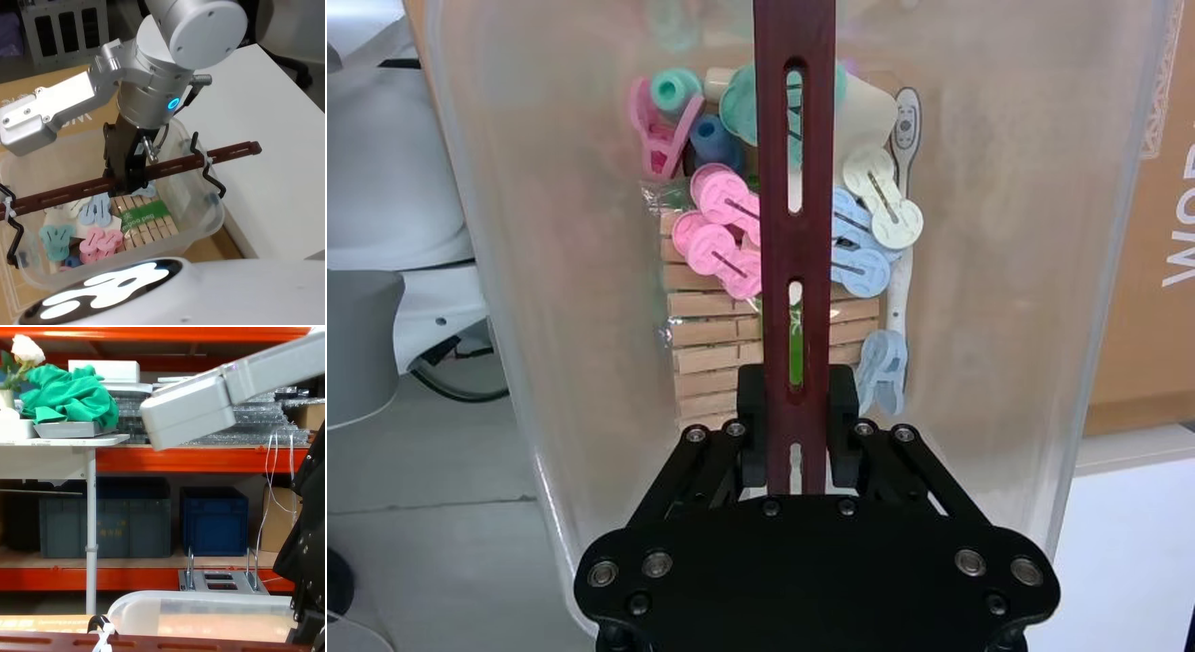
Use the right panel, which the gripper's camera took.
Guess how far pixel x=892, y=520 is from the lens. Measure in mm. 118 millimetres
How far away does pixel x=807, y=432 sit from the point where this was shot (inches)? 6.5 inches
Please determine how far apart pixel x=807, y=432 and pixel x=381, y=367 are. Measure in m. 0.312 metres
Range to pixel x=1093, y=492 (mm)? 413 millimetres
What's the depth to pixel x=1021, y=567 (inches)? 4.2 inches
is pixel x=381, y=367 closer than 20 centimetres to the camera no
